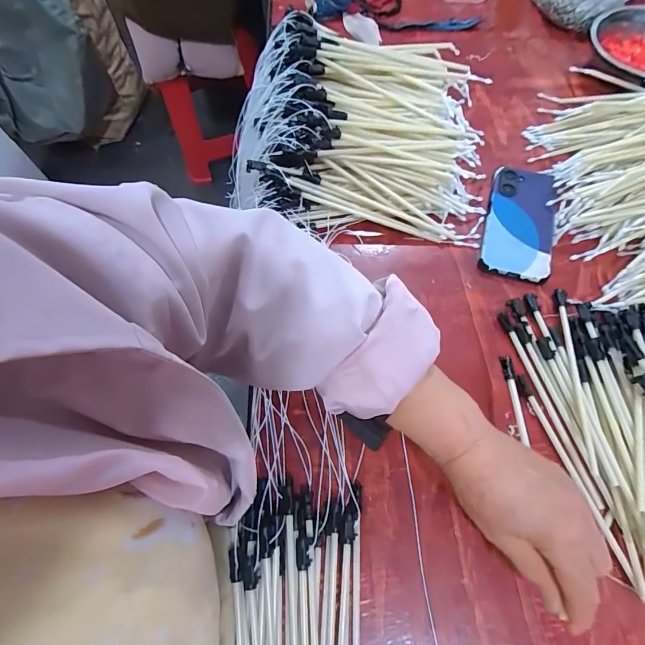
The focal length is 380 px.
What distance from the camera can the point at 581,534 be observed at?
0.783 feet

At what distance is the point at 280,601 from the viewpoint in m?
0.32

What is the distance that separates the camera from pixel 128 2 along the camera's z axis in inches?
36.81

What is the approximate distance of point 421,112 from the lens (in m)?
0.48

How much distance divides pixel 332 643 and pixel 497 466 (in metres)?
0.20

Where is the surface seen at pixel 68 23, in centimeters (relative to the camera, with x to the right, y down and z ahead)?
(-72.9, -85.7, 109.5)

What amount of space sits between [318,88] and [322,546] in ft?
1.54

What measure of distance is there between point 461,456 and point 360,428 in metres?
0.09

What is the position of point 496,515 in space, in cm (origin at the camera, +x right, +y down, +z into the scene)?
(11.7, 12.9, 25.6)

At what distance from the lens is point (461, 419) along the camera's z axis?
0.893 ft

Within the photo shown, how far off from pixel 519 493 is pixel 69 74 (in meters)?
1.62

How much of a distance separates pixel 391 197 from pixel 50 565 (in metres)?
0.45

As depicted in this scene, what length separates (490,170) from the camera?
0.51m

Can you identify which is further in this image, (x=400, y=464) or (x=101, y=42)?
(x=101, y=42)

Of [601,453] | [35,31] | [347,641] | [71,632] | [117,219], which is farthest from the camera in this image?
[35,31]

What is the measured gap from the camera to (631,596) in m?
0.32

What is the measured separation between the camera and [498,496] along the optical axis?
10.01 inches

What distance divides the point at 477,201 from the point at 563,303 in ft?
0.55

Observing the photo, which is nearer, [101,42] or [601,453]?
[601,453]

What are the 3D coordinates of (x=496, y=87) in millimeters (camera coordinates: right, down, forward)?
(266, -360, 583)

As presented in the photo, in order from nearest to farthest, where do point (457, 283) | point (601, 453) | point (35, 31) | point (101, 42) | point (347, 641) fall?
point (347, 641) < point (601, 453) < point (457, 283) < point (35, 31) < point (101, 42)

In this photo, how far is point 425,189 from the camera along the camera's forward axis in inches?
18.41

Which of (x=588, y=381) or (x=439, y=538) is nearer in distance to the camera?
(x=439, y=538)
